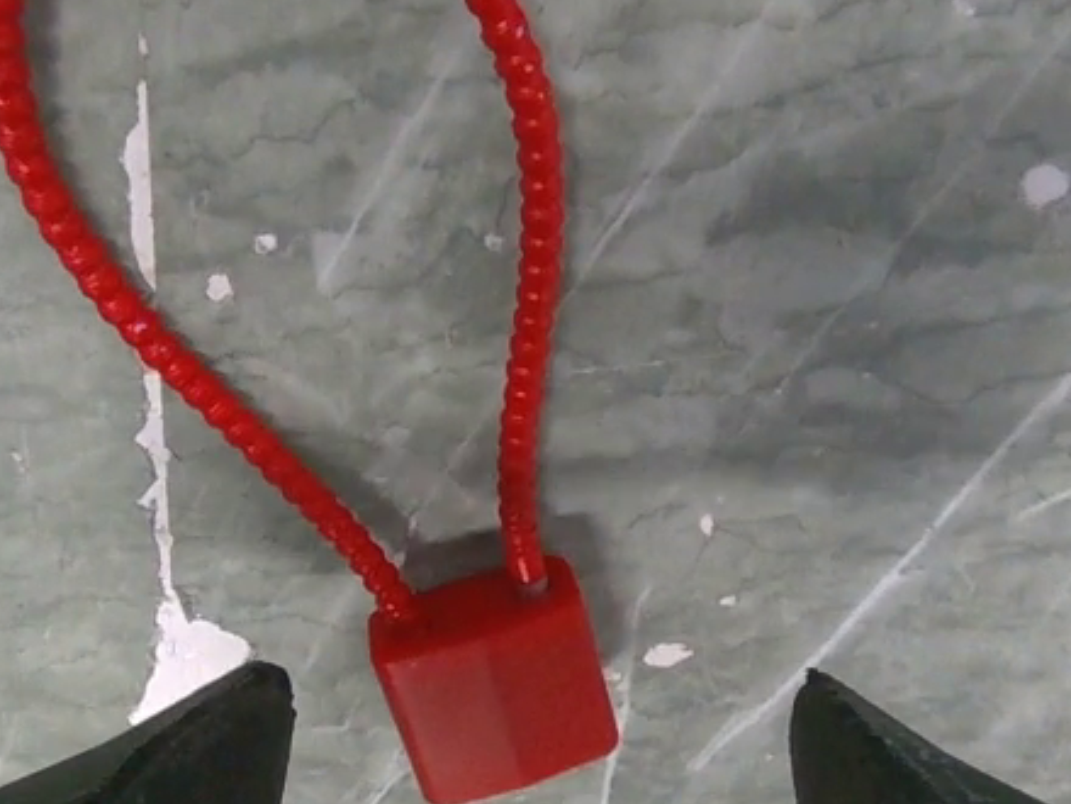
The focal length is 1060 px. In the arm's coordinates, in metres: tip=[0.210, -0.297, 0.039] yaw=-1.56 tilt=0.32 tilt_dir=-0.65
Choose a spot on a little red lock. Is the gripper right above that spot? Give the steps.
Little red lock: at (495, 680)
Spot straight below the gripper: (527, 638)
Error right in the picture ≈ -0.005 m
Error up in the picture ≈ -0.006 m
Picture right, in the arm's axes = (cos(yaw), sin(yaw)) = (cos(-1.56), sin(-1.56)) = (0.011, -1.000)
Picture up, in the arm's axes = (-sin(yaw), cos(yaw)) = (1.000, 0.011)
Move = error right × picture right + error up × picture up = -0.005 × (0.011, -1.000) + (-0.006) × (1.000, 0.011) = (-0.006, 0.005) m
Target = tip + move = (0.210, -0.297) + (-0.006, 0.005) = (0.204, -0.292) m
Length of the move = √((-0.006)² + 0.005²) = 0.008 m
Lined up (within 0.02 m)? 0.008 < 0.02, so yes
